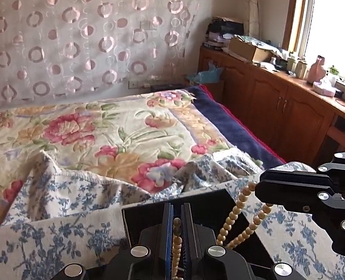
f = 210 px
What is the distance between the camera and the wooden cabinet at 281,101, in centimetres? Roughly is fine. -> 135 cm.
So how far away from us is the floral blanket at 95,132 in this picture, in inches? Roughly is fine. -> 38 in.
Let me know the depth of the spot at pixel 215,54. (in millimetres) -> 1914 mm.
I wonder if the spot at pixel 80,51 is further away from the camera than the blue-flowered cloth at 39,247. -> Yes.
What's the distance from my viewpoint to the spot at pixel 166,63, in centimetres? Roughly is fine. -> 201 cm.
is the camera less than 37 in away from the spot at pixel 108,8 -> No.
